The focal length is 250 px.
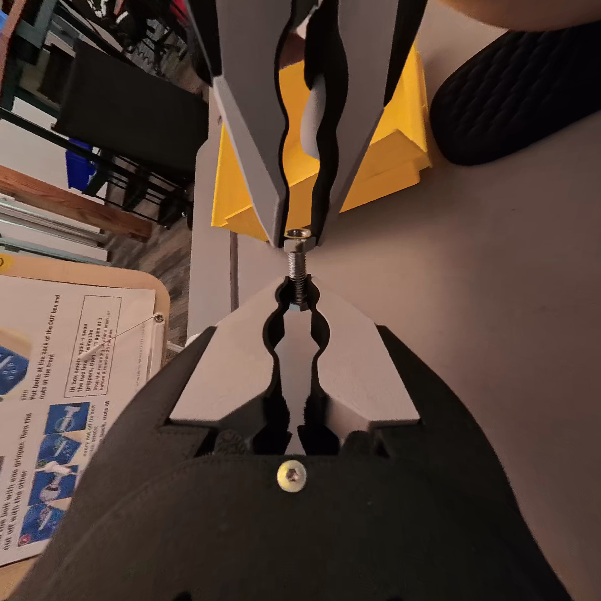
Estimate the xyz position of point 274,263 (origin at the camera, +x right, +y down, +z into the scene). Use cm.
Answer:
(-4.4, -6.3, 43.4)

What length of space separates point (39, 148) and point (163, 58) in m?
2.30

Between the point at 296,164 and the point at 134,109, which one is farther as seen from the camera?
the point at 134,109

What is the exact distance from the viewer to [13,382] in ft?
0.89

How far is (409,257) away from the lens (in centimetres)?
29.3

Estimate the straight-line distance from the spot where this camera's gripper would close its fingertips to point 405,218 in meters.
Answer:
0.22

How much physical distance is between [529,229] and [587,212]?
36 millimetres

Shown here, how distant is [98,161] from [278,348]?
6.179 ft

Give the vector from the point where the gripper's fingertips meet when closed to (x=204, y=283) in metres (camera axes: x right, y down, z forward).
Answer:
(-0.213, -0.024, 0.410)

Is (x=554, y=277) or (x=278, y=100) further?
(x=554, y=277)

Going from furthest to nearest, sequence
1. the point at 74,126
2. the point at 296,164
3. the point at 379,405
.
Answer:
1. the point at 74,126
2. the point at 296,164
3. the point at 379,405

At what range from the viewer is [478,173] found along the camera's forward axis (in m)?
0.27

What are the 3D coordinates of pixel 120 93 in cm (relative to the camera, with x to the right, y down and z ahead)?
(-58.2, -66.8, 81.3)

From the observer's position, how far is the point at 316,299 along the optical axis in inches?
4.51

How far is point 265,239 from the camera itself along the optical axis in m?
0.45

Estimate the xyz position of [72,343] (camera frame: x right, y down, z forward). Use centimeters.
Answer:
(-27.6, 5.2, 30.6)

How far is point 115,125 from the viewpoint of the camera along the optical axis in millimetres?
756

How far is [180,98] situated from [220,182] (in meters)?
0.85

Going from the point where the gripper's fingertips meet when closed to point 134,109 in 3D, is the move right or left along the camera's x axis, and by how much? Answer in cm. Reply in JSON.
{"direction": "left", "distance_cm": 53.9}

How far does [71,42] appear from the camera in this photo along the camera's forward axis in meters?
2.91

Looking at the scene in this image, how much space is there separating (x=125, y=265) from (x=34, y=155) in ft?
7.93

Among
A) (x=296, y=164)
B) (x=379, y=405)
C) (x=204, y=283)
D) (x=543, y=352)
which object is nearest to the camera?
(x=379, y=405)

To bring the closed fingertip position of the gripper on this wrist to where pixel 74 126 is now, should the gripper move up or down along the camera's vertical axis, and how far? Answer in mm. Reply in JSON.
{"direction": "up", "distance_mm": 459}

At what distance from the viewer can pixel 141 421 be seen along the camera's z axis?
64 mm

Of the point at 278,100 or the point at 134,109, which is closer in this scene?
the point at 278,100

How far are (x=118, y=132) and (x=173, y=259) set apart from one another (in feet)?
5.66

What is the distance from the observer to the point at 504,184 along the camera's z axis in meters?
0.25
